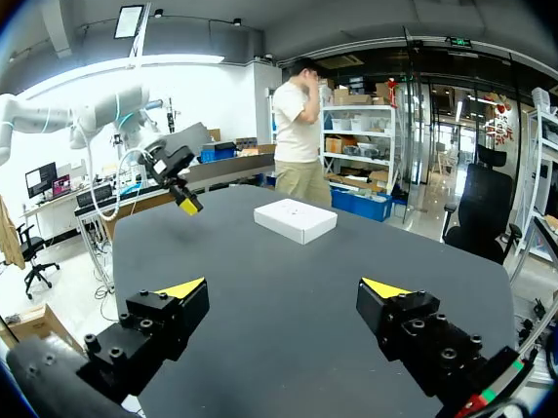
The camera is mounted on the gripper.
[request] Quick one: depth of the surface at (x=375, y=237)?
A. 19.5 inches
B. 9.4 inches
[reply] A
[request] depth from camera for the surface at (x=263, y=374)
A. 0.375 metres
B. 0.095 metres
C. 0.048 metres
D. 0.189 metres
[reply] D
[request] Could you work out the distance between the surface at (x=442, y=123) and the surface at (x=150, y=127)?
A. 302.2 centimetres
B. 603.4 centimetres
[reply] B
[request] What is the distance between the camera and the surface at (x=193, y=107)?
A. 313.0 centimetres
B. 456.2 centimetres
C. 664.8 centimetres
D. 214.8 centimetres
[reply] A
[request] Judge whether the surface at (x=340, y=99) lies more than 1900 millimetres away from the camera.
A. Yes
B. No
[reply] A
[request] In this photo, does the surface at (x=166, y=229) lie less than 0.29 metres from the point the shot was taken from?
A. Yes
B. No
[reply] B
